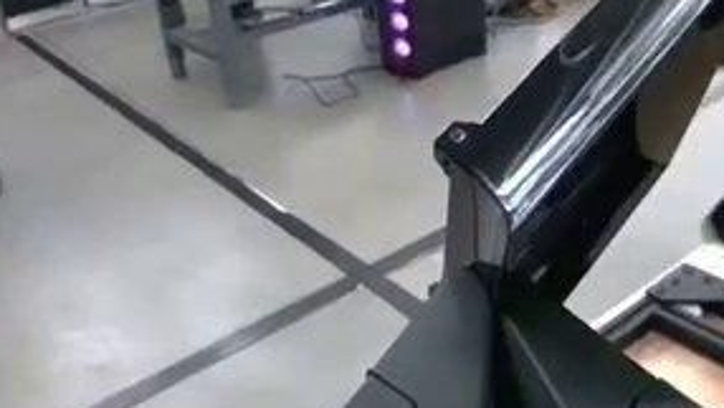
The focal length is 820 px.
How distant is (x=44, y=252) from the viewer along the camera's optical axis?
265.4 centimetres

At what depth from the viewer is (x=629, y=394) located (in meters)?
0.071

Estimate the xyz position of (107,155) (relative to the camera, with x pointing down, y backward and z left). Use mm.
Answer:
(-189, -3244, 975)

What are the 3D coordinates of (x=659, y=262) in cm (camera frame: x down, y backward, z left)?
(16.0, -221.6, -82.3)

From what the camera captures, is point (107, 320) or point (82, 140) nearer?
point (107, 320)

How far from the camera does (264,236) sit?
8.444 ft

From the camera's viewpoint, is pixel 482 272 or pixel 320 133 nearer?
pixel 482 272

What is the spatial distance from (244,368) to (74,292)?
2.243 ft

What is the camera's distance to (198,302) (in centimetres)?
231.4

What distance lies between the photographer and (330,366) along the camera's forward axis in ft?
6.558

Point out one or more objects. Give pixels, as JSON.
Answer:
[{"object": "square black plate", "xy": [606, 92]}]

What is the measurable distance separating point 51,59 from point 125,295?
98.08 inches

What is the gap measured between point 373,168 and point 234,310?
0.850 metres

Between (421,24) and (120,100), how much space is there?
55.23 inches

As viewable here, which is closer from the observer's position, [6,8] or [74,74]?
[74,74]

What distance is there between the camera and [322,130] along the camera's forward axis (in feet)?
10.569

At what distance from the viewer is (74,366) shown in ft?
6.999

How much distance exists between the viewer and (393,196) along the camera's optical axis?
270.9cm
